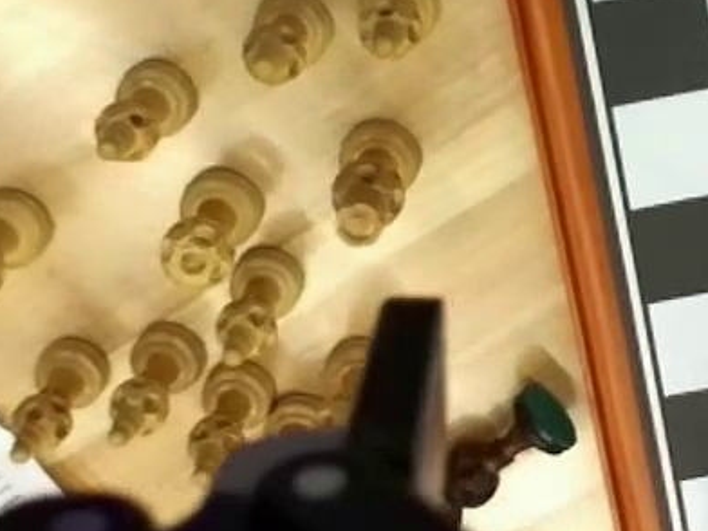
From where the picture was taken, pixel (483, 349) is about 52.7 centimetres away.
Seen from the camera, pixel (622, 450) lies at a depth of 51.9 centimetres.
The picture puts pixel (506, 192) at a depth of 50.1 centimetres.
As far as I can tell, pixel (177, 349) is 53.3 centimetres from the camera.
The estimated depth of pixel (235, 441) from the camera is 50.1 centimetres.
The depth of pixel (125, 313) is 54.1 centimetres.
